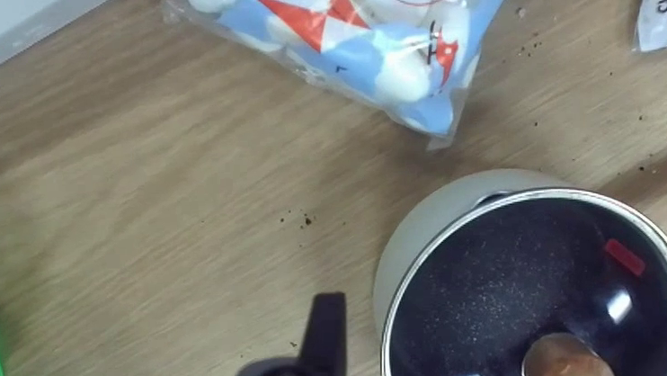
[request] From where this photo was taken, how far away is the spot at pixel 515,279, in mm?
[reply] 317 mm
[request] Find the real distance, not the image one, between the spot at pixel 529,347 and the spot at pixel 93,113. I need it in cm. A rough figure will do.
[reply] 26 cm
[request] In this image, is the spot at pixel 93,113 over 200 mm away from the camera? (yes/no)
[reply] yes
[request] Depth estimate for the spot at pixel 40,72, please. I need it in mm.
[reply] 377 mm
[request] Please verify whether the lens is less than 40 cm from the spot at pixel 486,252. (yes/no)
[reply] yes
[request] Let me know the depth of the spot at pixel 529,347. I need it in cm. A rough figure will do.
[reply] 32 cm
